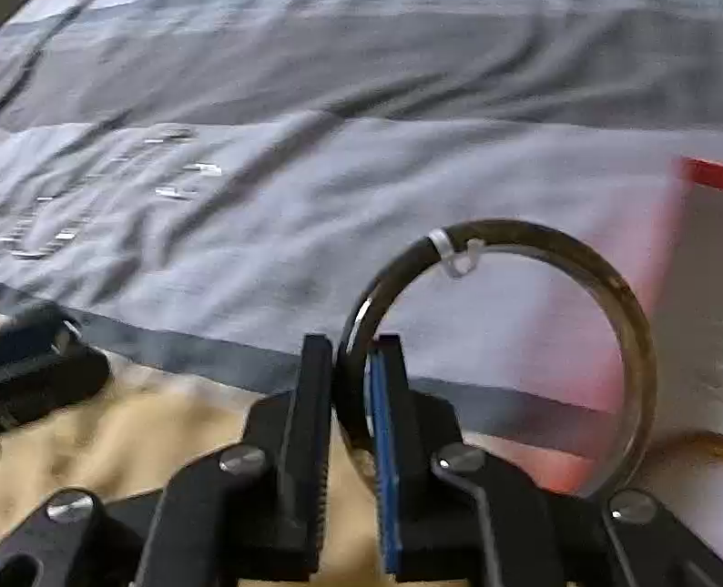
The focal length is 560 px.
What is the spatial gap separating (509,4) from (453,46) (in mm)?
84

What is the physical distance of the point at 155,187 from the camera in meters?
0.389

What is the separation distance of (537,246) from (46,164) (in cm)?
47.2

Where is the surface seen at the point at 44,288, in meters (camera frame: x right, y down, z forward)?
(-0.227, 0.003, 0.358)

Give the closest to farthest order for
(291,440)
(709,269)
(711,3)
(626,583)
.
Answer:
(626,583), (291,440), (709,269), (711,3)

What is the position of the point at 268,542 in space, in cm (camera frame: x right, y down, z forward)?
(-1.3, 3.6, 7.3)

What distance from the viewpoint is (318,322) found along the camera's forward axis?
293 millimetres

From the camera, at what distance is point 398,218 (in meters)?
0.320

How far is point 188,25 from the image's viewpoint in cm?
54.2

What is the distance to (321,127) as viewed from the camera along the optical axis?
37.9 cm

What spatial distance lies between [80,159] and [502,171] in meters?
0.355

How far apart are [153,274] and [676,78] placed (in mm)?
380

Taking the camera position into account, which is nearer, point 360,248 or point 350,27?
point 360,248

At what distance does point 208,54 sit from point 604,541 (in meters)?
0.532

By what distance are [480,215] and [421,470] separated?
0.244 metres

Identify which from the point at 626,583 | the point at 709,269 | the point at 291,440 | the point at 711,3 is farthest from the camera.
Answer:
the point at 711,3

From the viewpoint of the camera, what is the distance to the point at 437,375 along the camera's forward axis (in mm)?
262

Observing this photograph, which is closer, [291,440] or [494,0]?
[291,440]

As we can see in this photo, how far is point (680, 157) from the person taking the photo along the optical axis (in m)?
0.291

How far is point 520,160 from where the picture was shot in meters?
0.323

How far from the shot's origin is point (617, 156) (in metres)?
0.305

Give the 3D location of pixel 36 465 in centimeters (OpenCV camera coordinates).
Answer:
(-18.2, 10.5, 27.1)

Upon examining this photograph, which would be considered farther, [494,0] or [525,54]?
[494,0]
